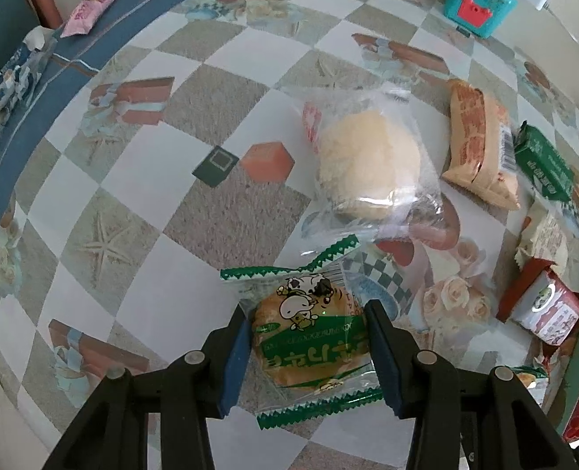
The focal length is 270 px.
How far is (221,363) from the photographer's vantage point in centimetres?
7.7

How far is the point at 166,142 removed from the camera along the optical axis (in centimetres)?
16.3

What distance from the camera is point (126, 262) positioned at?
0.14m

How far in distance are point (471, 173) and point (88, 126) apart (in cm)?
28.8

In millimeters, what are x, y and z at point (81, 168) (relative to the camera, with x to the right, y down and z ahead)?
(-159, -50, 158)

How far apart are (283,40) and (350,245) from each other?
18.8 cm

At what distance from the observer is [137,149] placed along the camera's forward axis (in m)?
0.16

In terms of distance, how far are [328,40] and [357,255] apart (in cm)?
18.7

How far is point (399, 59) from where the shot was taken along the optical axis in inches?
7.44

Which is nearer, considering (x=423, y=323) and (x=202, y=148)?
(x=423, y=323)

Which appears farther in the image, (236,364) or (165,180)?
(165,180)

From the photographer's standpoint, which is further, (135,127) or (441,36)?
(441,36)

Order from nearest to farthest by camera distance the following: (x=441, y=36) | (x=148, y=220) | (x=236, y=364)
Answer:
(x=236, y=364)
(x=148, y=220)
(x=441, y=36)

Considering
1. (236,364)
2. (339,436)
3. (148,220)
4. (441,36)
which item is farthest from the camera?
(441,36)

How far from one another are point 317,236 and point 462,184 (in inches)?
4.02

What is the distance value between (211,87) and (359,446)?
259 millimetres

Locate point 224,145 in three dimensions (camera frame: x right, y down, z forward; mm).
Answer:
(-42, -56, 163)

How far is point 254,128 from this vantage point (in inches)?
6.55

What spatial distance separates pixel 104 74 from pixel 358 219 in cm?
26.4

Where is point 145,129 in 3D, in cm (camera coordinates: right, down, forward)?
(-10.4, -7.6, 16.6)

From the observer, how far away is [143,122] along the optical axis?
0.17 meters

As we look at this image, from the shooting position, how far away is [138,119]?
16.8cm

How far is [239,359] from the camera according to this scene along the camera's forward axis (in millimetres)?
87
